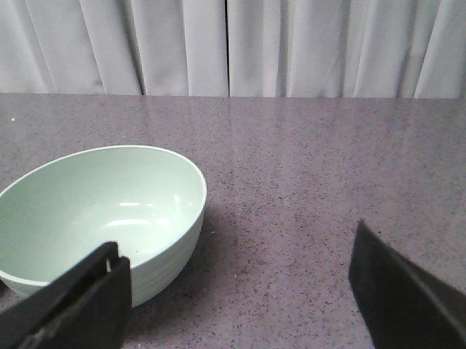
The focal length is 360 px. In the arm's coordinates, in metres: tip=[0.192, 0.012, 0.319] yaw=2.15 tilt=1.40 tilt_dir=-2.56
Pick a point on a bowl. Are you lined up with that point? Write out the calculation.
Bowl: at (138, 196)
Going straight down, the gripper lands: below the image
Gap right in the image: about -0.125 m
Gap up in the image: about 0.269 m
Image right, in the arm's axes = (cos(yaw), sin(yaw)) = (cos(2.15), sin(2.15)) = (-0.547, 0.837)
Image up, in the arm's axes = (-sin(yaw), cos(yaw)) = (-0.837, -0.547)
Move = gap right * image right + gap up * image up = -0.125 * (-0.547, 0.837) + 0.269 * (-0.837, -0.547) = (-0.157, -0.252) m
Goal = tip + move = (0.192, 0.012) + (-0.157, -0.252) = (0.035, -0.240) m
Length of the move = sqrt((-0.157)^2 + (-0.252)^2) = 0.297 m
Lined up (within 0.02 m)? 0.297 >= 0.02, so no
